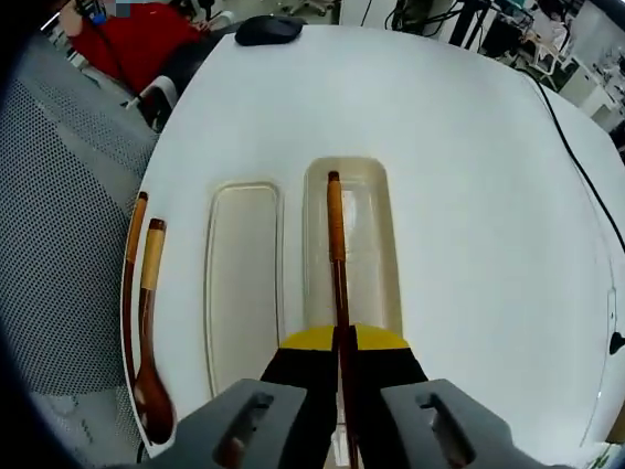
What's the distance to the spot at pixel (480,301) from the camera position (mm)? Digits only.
133
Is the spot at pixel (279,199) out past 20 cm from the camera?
no
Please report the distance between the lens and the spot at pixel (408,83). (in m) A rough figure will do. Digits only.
0.20
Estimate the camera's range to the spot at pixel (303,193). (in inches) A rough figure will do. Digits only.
6
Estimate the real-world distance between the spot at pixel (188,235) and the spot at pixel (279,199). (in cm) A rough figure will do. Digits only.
8
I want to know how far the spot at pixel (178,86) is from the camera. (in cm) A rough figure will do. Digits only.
53
